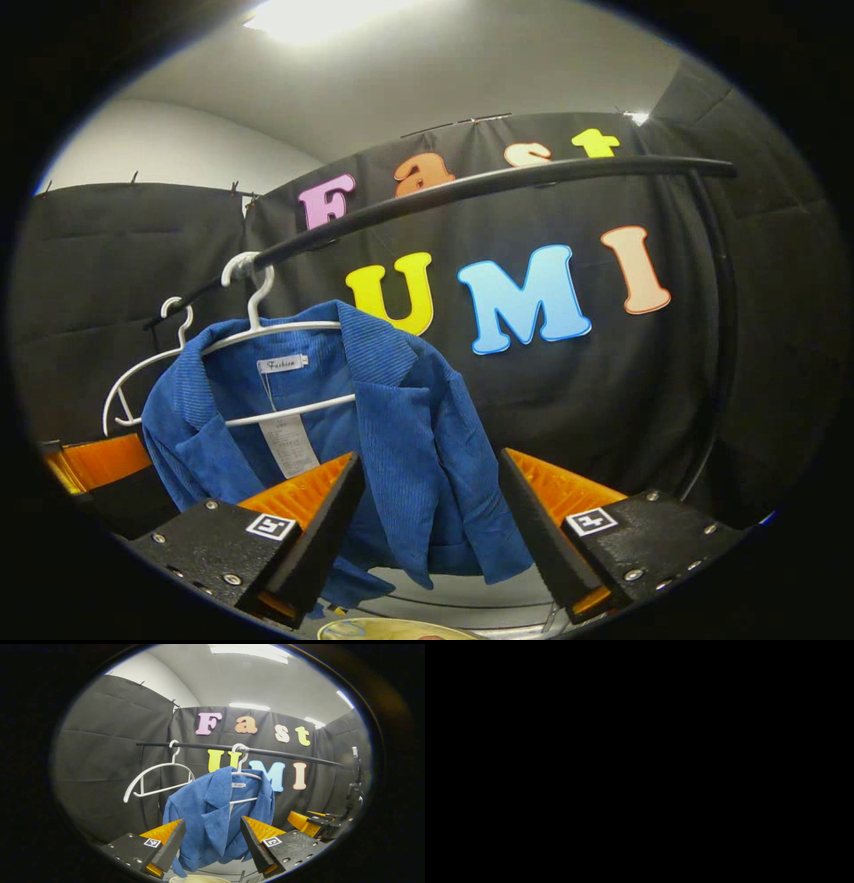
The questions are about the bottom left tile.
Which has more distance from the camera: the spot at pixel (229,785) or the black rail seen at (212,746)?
the black rail seen at (212,746)
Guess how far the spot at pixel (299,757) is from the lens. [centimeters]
26.6 cm
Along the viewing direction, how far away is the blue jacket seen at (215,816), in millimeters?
244 mm
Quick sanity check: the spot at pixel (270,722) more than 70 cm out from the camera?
yes
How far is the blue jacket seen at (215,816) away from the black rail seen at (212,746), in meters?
0.249 m
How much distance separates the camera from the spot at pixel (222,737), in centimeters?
109.7 cm
